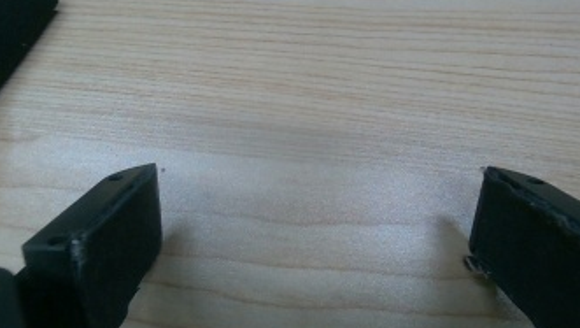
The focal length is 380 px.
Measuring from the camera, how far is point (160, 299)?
0.302 ft

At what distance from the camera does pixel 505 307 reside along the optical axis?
9.3 centimetres

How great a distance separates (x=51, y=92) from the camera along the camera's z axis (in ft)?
0.400

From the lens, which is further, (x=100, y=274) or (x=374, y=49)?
(x=374, y=49)

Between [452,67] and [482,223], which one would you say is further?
[452,67]

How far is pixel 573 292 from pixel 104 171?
112mm

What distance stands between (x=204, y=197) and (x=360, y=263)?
4.5cm

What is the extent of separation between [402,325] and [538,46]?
0.358ft

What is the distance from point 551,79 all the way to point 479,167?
0.149ft

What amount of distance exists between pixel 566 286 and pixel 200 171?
8.7 centimetres

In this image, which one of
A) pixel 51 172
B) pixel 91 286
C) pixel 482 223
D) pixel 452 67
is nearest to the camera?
pixel 91 286

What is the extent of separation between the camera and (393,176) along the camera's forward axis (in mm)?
110

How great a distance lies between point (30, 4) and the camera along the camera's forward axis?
0.129 m

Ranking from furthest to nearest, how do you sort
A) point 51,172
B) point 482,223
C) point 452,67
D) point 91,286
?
point 452,67
point 51,172
point 482,223
point 91,286

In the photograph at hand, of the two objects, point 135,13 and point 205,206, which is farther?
point 135,13

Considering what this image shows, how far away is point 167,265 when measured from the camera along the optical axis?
9.6 centimetres

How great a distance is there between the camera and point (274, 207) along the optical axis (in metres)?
0.104

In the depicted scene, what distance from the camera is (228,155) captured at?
0.367ft

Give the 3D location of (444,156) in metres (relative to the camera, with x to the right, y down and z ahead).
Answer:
(0.045, -0.002, 0.113)

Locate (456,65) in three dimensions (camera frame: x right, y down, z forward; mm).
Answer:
(56, -33, 130)

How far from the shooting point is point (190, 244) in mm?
99

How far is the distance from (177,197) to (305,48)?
67mm

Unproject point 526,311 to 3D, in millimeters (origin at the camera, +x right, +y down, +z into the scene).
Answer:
(45, 28, 73)
